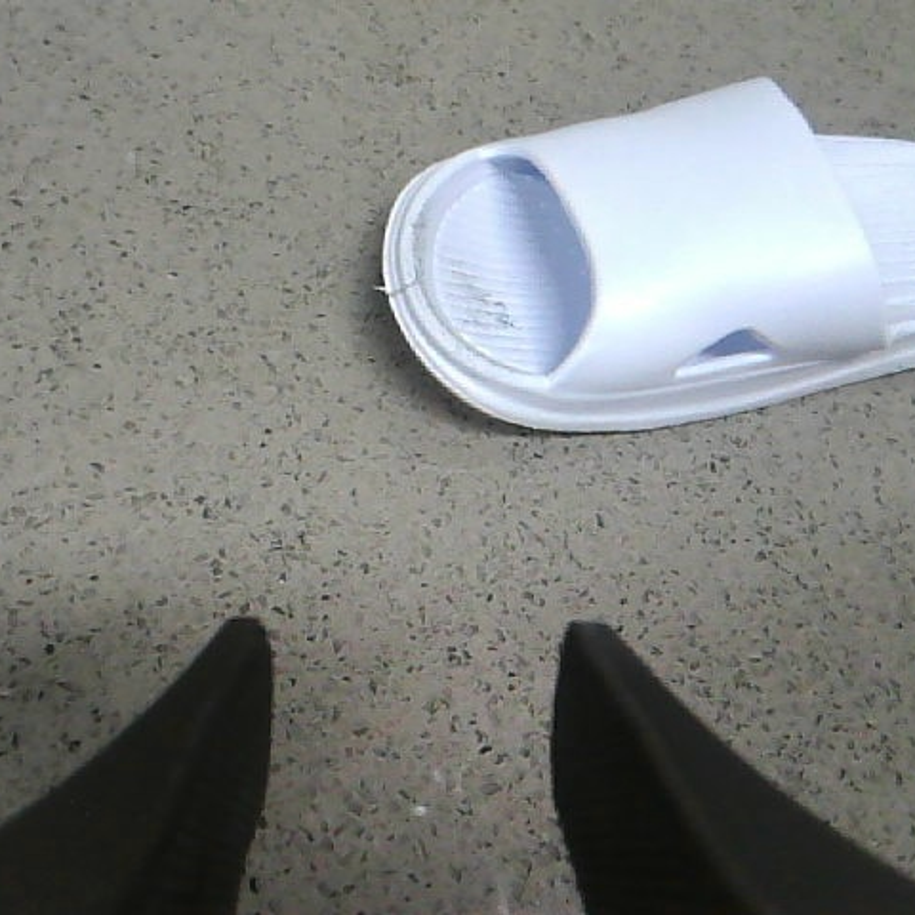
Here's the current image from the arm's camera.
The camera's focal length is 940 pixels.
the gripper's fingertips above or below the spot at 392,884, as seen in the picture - Above
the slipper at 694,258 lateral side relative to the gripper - Right
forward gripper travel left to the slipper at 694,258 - 14.1 cm
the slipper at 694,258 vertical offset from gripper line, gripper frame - 2.6 cm up
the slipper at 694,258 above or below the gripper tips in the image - Above
